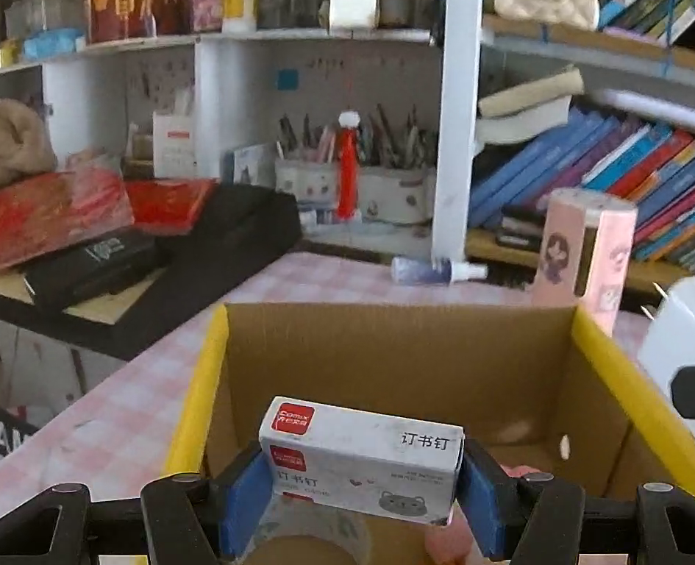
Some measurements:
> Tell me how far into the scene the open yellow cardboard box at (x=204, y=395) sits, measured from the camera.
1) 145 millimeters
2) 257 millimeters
2) 257 millimeters
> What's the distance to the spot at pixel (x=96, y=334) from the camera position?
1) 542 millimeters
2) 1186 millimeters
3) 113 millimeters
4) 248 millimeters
1) 542 millimeters
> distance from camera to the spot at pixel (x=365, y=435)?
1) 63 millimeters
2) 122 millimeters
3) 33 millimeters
2) 122 millimeters
